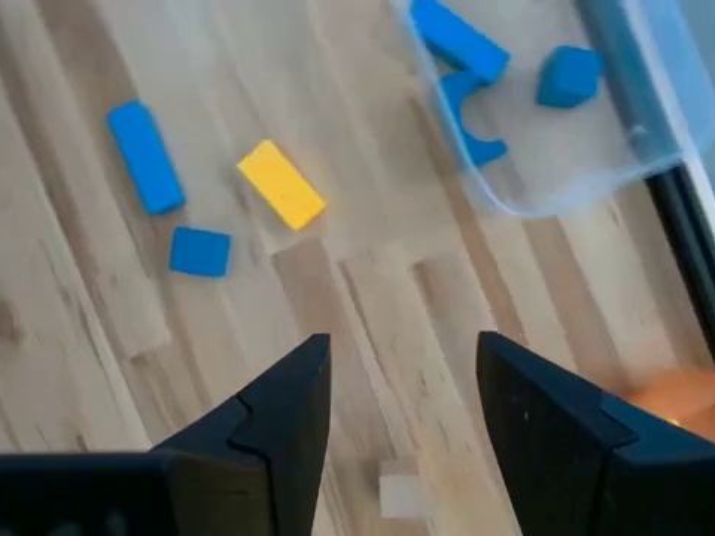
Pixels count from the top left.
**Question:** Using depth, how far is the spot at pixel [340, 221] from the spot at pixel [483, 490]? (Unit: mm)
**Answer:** They're about 224 millimetres apart.

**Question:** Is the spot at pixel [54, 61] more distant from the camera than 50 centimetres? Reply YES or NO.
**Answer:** NO

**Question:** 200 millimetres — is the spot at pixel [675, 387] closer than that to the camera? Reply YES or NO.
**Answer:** NO

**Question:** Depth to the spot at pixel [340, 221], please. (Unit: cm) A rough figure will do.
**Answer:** It's roughly 35 centimetres from the lens.

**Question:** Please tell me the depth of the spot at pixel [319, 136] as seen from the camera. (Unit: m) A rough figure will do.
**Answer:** About 0.35 metres from the camera.

